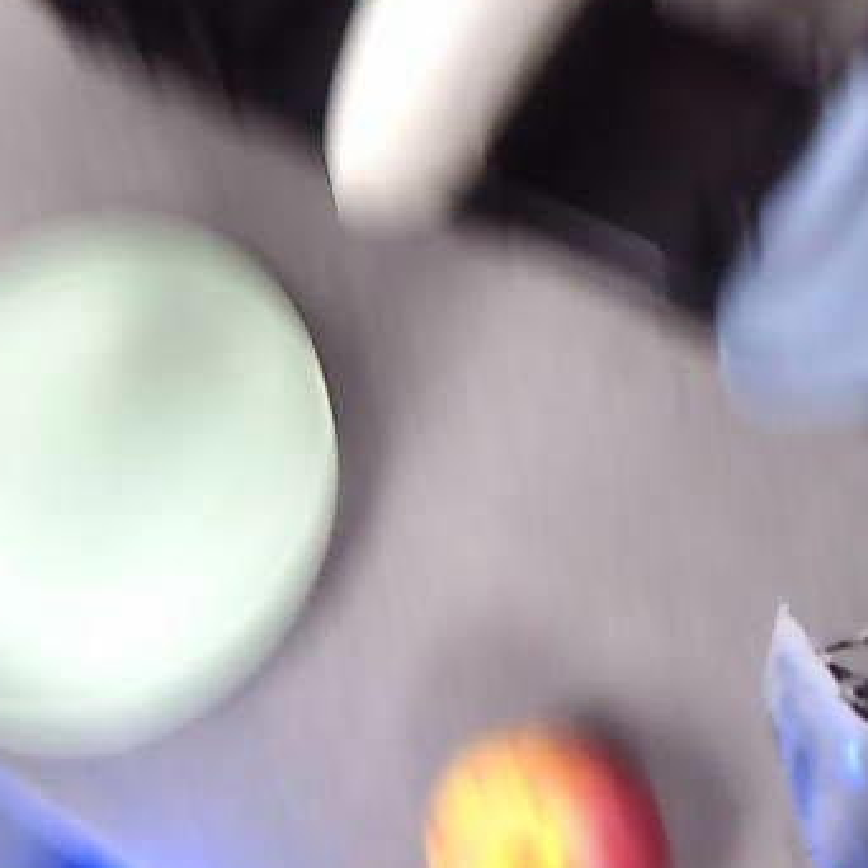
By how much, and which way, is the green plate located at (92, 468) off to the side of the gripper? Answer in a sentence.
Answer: Measured sideways from the fingers, the position of the green plate located at (92, 468) is 11.5 centimeters left.
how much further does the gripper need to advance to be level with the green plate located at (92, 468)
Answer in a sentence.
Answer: Measured along the approach axis, the fingertips are short of the green plate located at (92, 468) by 30.5 centimeters.
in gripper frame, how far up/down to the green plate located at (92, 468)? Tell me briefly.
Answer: Go 9.8 centimeters down.
